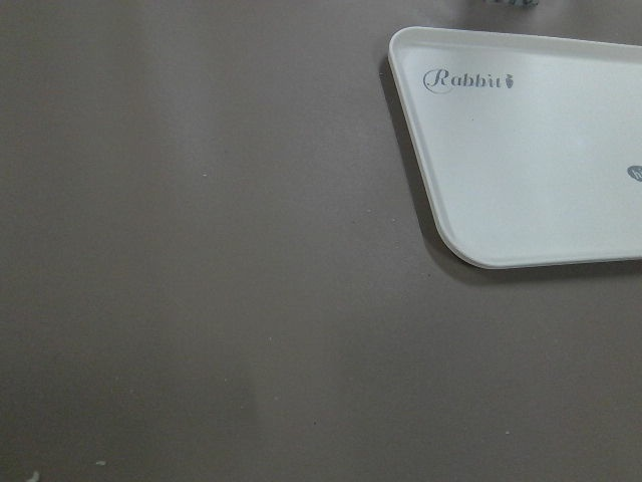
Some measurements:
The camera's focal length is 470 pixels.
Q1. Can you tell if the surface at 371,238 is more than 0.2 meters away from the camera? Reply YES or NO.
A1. YES

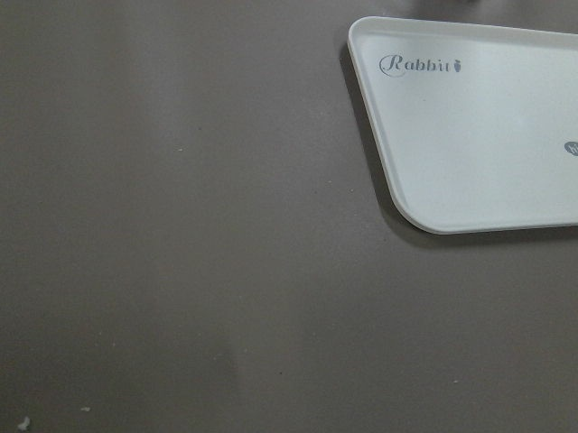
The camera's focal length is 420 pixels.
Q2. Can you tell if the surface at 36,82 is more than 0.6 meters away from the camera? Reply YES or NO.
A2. NO

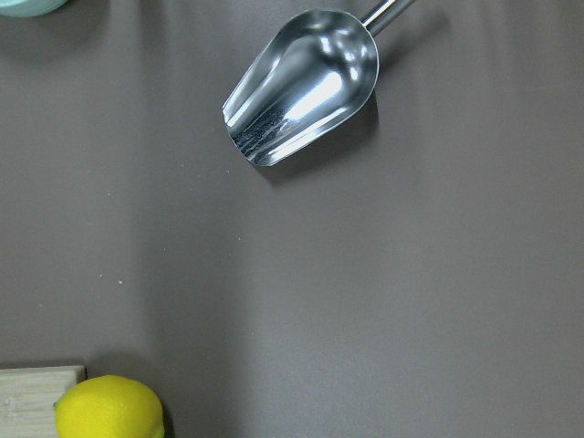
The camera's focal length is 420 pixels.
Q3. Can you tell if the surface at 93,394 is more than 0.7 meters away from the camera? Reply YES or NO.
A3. NO

